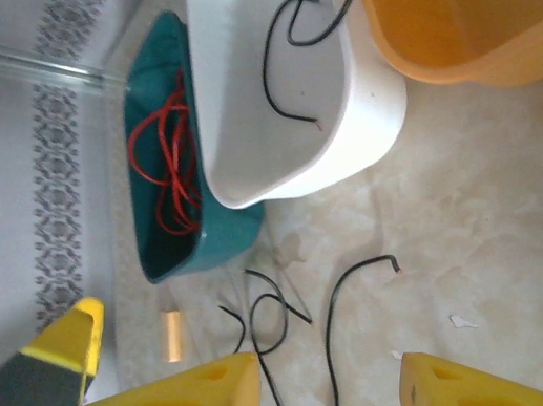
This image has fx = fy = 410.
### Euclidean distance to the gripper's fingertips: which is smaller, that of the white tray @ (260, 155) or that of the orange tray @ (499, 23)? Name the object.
orange tray

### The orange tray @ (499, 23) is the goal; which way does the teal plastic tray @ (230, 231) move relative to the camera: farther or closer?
closer

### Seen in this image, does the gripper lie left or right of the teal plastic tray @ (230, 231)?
right

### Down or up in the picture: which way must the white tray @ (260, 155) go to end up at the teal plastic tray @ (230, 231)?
down

